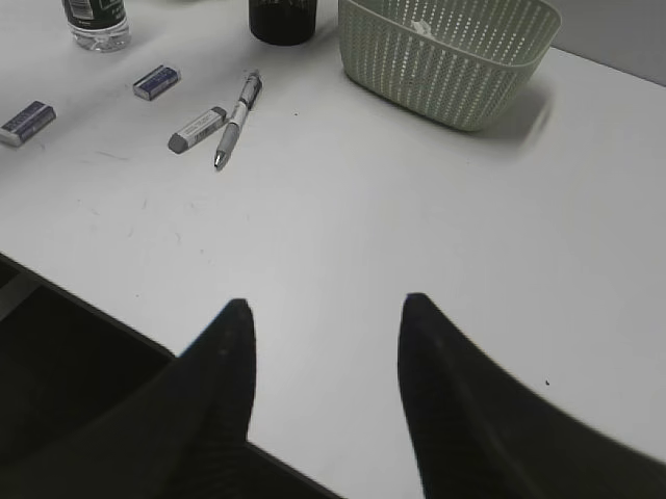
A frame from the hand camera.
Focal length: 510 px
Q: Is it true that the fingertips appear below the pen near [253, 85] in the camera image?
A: Yes.
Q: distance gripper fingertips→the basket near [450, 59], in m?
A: I estimate 0.393 m.
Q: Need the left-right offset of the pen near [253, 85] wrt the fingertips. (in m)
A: Maybe 0.070 m left.
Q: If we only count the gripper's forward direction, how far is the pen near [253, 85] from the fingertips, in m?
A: 0.438 m from the fingertips.
